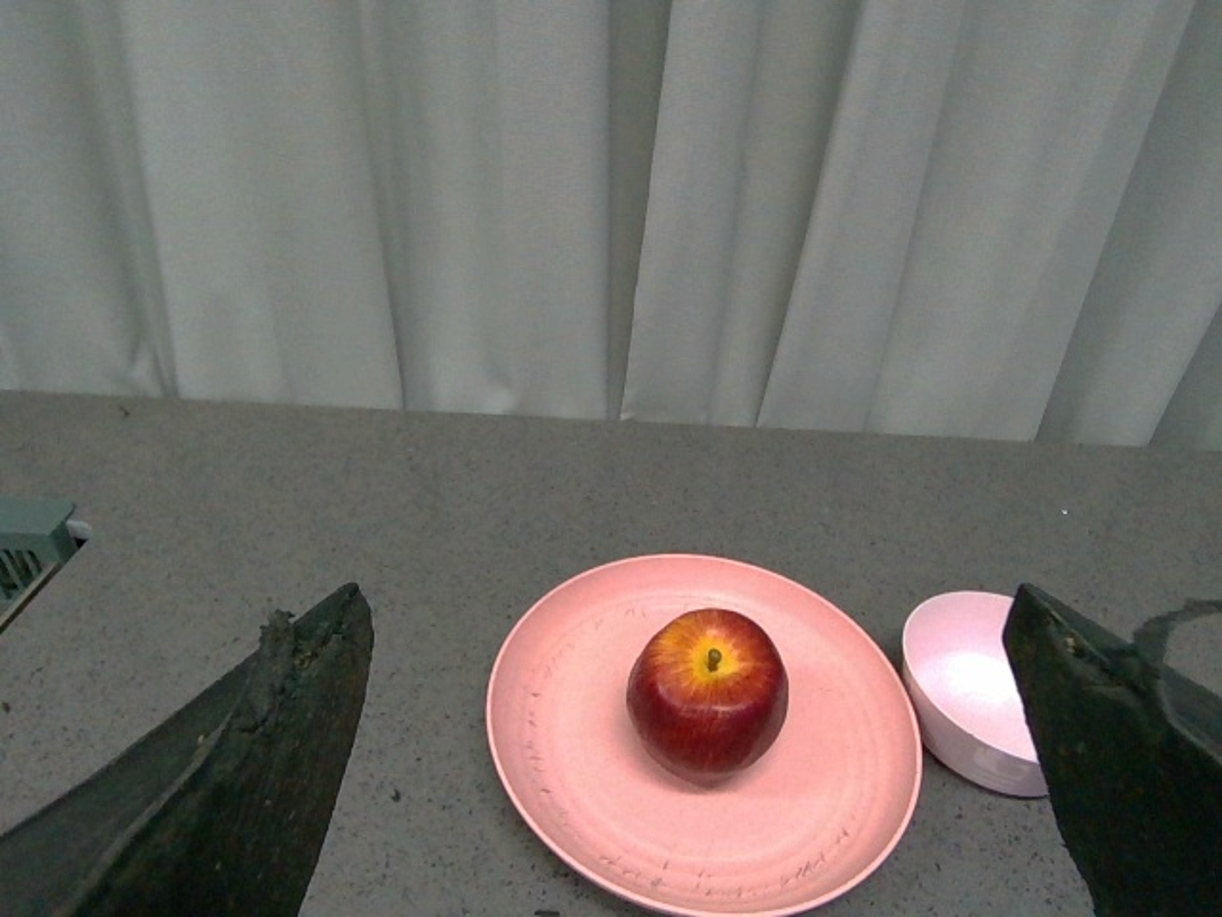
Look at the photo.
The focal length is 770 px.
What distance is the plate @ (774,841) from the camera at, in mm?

367

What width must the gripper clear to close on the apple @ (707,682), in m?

0.077

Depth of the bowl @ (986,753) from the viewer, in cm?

38.4

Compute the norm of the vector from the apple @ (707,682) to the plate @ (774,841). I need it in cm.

8.7

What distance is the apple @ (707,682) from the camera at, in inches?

14.1

